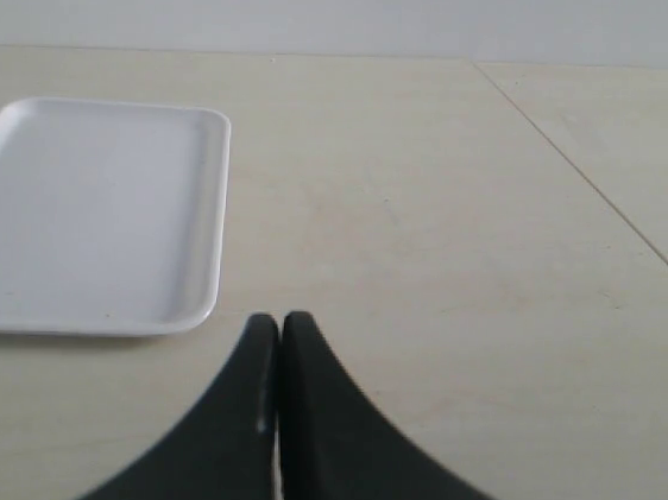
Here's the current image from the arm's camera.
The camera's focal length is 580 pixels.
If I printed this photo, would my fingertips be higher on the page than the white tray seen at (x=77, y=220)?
no
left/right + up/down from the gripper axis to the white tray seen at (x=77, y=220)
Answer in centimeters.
14.1 left; 8.6 down
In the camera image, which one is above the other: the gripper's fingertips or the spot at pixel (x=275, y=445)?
the gripper's fingertips
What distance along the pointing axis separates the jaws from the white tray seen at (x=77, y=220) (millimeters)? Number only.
279
